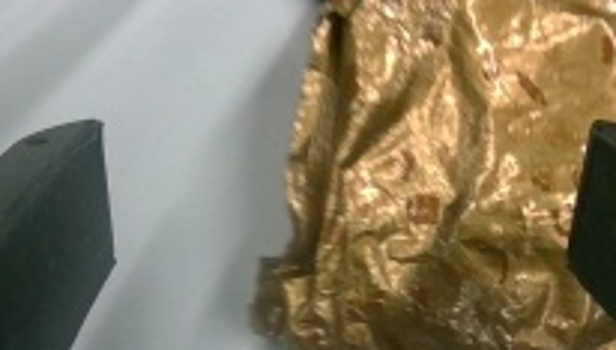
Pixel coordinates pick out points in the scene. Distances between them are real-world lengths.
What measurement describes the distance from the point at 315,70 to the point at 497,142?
35mm

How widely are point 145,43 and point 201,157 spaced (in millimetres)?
32

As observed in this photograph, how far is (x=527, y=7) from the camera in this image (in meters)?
0.12

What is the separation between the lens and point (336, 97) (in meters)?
0.12

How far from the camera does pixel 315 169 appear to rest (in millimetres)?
114

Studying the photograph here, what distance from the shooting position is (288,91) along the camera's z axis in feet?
0.49

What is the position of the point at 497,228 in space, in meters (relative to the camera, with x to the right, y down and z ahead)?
(0.033, 0.009, 0.112)

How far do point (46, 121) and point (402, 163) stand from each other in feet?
0.23

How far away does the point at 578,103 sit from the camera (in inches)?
4.76

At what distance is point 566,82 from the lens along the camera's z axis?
0.399ft

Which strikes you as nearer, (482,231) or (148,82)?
(482,231)

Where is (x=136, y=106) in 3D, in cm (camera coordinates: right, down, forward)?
(-3.6, -1.4, 13.6)

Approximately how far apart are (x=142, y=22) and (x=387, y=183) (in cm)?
7.3

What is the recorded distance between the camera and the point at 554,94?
121 millimetres

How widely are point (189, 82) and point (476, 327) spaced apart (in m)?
0.08

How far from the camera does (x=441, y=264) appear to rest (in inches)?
4.33

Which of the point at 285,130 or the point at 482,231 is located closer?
the point at 482,231

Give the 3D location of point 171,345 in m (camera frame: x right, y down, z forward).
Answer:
(-0.024, 0.030, 0.113)

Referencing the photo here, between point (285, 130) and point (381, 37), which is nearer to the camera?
point (381, 37)

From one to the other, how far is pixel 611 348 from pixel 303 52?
92 mm

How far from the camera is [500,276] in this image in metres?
0.11
